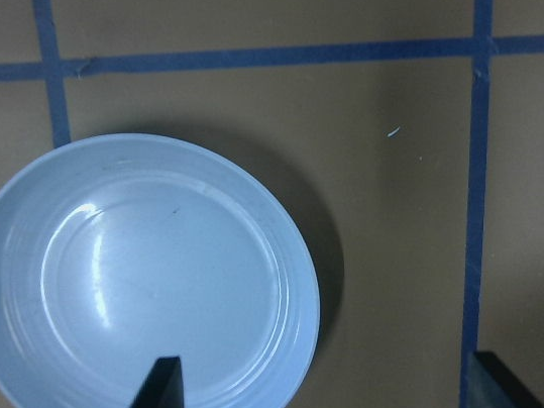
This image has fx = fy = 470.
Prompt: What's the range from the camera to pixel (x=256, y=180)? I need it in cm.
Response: 25.0 centimetres

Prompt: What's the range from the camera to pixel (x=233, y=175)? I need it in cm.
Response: 25.9 centimetres

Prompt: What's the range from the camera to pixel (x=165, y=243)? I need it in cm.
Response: 28.0 centimetres

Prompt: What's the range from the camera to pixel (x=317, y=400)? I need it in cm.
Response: 30.1 centimetres

